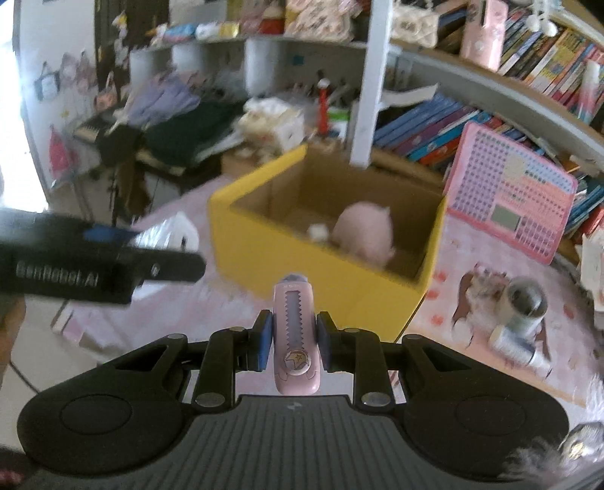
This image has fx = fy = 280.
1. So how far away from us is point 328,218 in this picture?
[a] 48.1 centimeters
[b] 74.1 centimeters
a
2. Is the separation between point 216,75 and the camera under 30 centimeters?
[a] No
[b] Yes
a
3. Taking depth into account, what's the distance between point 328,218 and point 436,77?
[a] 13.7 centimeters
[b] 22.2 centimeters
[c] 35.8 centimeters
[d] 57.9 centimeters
d
